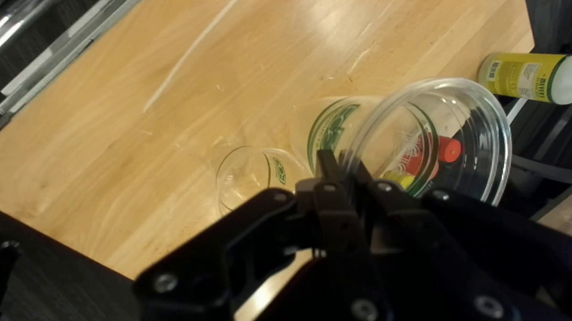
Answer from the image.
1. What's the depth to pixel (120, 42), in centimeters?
33.6
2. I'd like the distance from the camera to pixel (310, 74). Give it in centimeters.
43.4
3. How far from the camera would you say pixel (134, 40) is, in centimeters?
34.0
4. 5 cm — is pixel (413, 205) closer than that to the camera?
no
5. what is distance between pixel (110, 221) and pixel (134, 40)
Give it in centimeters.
20.1
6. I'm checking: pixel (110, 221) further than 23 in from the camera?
no
